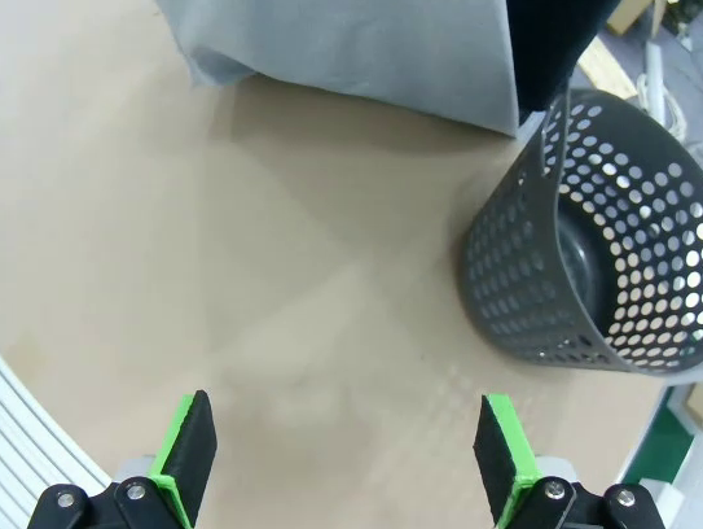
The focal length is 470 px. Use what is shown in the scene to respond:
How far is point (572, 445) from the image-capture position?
467 mm

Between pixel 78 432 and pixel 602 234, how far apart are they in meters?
0.610

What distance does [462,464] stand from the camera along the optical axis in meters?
0.438

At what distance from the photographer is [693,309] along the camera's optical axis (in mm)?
370

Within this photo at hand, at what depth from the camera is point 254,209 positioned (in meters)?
0.465

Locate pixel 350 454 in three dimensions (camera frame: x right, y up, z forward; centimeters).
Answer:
(-0.1, -18.0, 42.0)

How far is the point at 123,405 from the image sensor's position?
1.277 ft

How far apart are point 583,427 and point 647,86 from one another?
6.789ft

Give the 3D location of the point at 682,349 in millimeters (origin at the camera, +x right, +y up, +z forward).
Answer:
(302, -75, 346)

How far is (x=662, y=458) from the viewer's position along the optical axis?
4.173ft

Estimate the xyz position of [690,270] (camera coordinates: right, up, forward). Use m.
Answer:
(0.339, -0.004, 0.383)

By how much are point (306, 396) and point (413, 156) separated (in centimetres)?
28.5

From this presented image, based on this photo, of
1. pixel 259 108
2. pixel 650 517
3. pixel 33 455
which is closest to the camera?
pixel 650 517

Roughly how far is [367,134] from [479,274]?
0.206 meters

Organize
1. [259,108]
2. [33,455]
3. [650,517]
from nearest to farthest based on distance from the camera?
1. [650,517]
2. [33,455]
3. [259,108]

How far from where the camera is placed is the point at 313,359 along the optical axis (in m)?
0.437

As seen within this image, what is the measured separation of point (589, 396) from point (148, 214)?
1.734 ft

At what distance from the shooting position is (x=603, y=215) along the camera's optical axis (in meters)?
0.491

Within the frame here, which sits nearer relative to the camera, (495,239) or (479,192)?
(495,239)

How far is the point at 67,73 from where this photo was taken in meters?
0.465

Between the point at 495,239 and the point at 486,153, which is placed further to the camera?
the point at 486,153

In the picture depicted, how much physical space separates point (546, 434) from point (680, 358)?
18.4 cm

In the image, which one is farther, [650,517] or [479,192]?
[479,192]
